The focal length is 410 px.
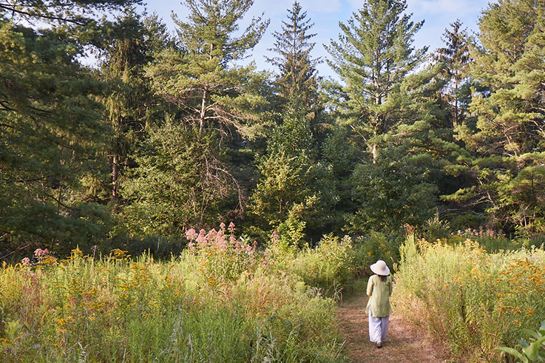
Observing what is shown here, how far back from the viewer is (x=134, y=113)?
740 inches

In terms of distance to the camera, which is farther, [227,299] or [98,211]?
[98,211]

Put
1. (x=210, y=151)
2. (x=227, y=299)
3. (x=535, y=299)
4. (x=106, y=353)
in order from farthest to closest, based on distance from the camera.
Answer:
(x=210, y=151) > (x=227, y=299) > (x=535, y=299) > (x=106, y=353)

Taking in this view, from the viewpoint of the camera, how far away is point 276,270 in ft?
26.7

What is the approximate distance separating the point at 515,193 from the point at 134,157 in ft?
56.2

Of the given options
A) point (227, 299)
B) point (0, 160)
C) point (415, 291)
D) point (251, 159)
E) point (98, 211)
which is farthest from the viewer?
point (251, 159)

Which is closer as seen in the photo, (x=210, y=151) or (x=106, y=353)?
(x=106, y=353)

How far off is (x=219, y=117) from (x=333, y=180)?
22.4 ft

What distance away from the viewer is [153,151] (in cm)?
1816

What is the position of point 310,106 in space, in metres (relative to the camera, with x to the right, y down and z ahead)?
(2.68, -5.19, 28.40)

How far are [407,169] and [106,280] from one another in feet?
37.3

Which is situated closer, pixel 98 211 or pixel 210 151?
pixel 98 211

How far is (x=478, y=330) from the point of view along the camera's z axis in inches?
198

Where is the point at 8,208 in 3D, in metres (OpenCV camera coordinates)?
(-6.48, 0.64, 10.72)

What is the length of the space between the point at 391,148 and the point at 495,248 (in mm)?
5194

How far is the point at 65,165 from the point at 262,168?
8.07 metres

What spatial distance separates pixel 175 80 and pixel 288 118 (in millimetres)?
5586

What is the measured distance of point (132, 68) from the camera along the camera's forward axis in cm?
1839

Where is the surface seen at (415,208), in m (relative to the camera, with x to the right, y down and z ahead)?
(4.99, 0.92, 14.11)

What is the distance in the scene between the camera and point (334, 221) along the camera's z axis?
70.2ft

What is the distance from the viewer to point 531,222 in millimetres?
19062

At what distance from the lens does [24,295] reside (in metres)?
5.17

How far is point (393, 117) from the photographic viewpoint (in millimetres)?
22942
